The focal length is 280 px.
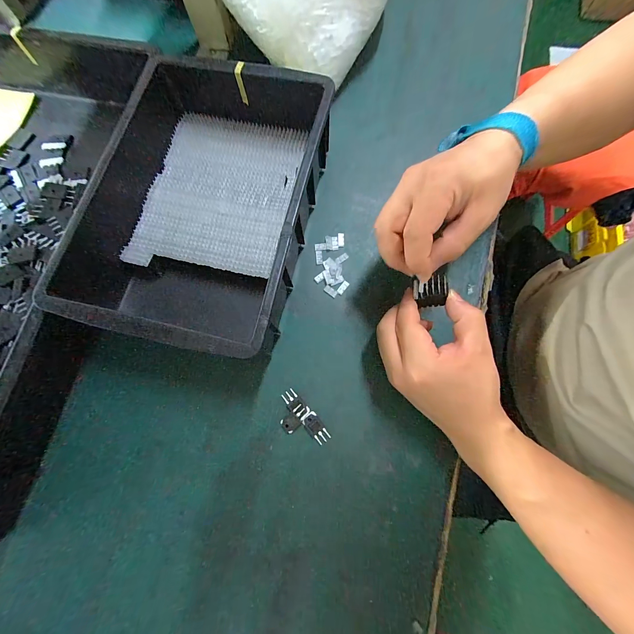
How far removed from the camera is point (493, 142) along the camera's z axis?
215 mm

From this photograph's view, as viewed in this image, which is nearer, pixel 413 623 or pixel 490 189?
pixel 490 189

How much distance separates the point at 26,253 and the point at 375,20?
512mm

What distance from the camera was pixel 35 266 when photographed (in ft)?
1.045

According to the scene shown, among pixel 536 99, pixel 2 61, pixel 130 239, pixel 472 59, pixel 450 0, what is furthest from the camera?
pixel 472 59

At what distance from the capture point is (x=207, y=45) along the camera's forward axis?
0.413m

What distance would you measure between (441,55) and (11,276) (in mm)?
1173

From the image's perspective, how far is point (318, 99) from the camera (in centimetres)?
28.9

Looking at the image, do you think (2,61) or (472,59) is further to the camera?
(472,59)

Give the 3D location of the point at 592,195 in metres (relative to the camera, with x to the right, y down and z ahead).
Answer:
(0.644, -0.284, 0.644)

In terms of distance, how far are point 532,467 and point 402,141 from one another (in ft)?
3.635

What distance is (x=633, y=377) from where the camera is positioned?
8.79 inches

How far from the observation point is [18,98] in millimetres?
390

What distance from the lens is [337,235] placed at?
0.326m

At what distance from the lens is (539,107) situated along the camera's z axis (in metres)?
0.235

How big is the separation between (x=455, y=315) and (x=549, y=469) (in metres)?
0.134

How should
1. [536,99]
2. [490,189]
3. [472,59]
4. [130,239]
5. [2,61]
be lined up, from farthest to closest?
[472,59], [2,61], [130,239], [536,99], [490,189]

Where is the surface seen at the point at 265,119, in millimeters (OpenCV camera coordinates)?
(-60, -232, 324)

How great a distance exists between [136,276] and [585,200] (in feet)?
3.081

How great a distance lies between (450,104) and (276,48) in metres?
0.930

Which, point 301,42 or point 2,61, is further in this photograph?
point 2,61

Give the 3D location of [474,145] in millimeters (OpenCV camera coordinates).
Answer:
(125, -136, 220)

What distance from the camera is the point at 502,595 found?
2.812 ft
